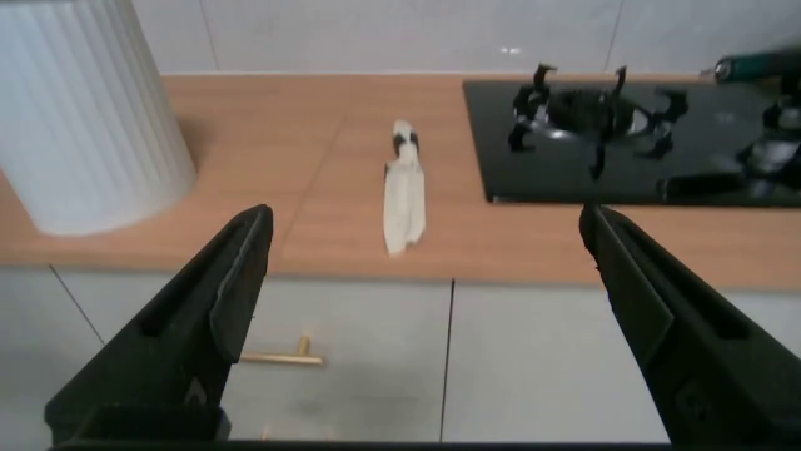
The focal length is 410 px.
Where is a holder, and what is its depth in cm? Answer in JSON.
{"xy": [88, 118], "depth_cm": 34.4}
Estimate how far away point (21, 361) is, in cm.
52.0
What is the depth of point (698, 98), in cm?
66.6
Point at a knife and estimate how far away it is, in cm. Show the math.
Position in the image: (404, 202)
Endpoints: (383, 187), (424, 187)
Size in pixels = 424 - 383 = 41 px
True size ≈ 4.4 cm
Distance = focal length · true size / size in pixels = 410 · 4.4 / 41 = 44.0 cm
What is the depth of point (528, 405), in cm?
54.5
